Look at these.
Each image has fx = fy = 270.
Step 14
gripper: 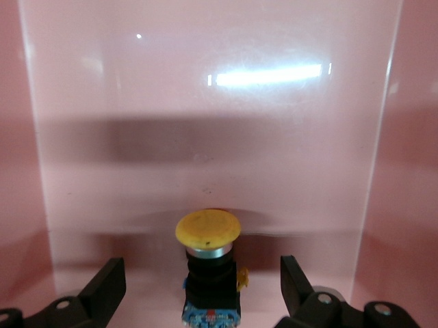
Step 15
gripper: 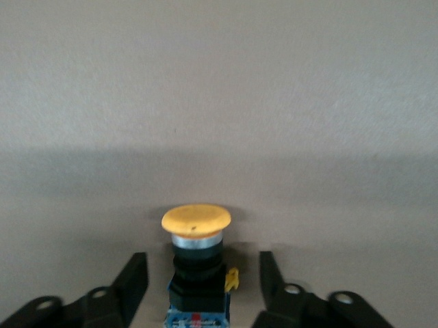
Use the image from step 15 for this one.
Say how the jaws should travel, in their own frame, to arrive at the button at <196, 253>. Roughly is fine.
Left 2 millimetres, then up 15 millimetres, then back 21 millimetres
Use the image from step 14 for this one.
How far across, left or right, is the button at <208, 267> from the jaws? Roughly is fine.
Right 4 millimetres
